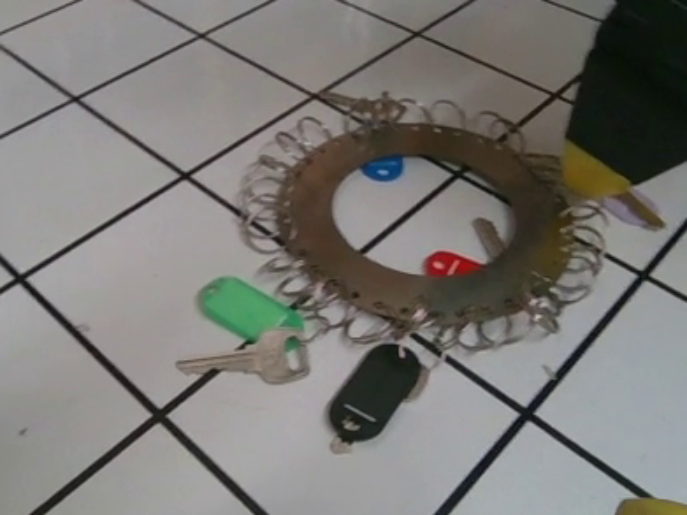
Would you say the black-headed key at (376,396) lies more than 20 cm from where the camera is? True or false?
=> True
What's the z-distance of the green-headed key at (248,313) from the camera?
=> 29.2 cm
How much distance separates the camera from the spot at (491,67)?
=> 44.3 cm
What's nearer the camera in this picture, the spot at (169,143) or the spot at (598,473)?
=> The spot at (598,473)
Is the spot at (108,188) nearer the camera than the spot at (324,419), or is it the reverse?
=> The spot at (324,419)
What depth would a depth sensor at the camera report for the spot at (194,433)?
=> 25.5 cm
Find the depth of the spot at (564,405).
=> 27.9 cm
